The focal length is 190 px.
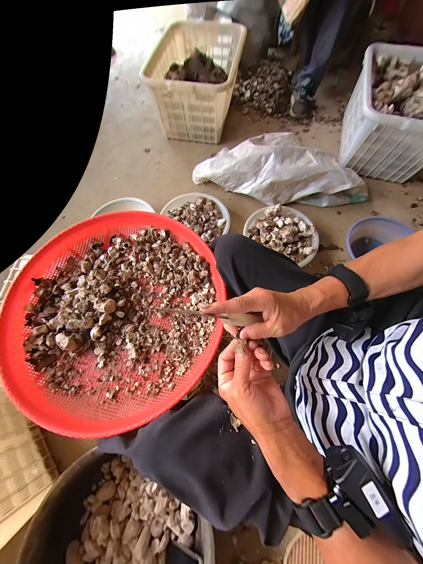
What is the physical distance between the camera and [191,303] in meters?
0.48

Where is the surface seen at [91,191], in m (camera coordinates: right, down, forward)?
(-0.659, -0.495, 1.033)

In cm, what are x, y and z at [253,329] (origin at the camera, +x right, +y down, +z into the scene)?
(5.5, 6.2, 24.6)

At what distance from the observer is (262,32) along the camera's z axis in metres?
1.17

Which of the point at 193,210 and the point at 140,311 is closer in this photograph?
the point at 140,311

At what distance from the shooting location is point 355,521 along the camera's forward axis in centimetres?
16.7

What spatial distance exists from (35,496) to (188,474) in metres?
0.56

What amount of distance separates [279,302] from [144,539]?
0.77m

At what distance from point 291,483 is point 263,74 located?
1.87 meters

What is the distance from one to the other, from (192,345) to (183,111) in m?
1.16

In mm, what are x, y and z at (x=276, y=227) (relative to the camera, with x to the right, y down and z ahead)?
(273, -228, 793)

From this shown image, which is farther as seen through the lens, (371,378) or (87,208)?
(87,208)

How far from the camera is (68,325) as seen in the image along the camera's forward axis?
0.43 meters

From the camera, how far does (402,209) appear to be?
2.972 ft

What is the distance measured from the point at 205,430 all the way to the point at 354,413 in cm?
21.6

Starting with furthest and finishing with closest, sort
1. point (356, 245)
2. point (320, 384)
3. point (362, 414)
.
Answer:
point (356, 245)
point (320, 384)
point (362, 414)

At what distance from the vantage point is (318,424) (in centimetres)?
27.0

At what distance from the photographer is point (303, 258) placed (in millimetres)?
781

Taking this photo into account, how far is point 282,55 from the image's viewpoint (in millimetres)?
1360

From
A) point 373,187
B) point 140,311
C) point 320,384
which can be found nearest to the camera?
point 320,384

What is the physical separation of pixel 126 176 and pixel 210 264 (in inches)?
35.82

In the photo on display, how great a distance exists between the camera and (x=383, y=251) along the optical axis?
0.865 ft

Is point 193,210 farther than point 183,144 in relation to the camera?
No
